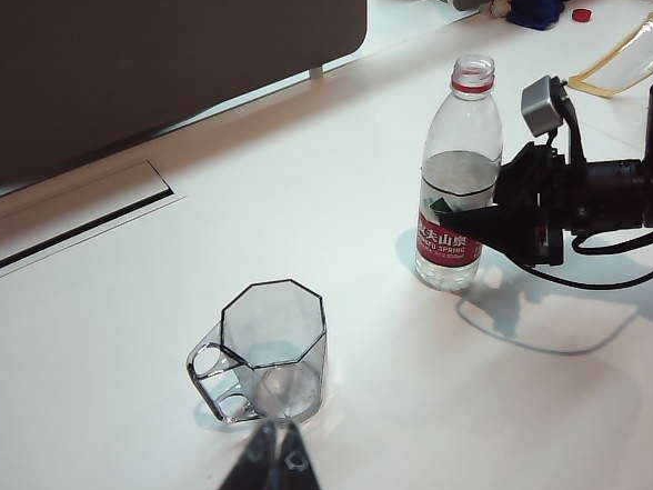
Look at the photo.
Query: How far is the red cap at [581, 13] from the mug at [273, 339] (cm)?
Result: approximately 89.8 centimetres
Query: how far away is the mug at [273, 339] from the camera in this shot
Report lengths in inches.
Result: approximately 17.5 inches
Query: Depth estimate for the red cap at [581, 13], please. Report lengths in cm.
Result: approximately 95.1 centimetres
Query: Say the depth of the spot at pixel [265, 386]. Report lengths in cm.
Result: approximately 36.8 centimetres
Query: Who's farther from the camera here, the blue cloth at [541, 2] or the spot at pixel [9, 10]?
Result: the blue cloth at [541, 2]
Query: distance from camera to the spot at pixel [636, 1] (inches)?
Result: approximately 39.1 inches
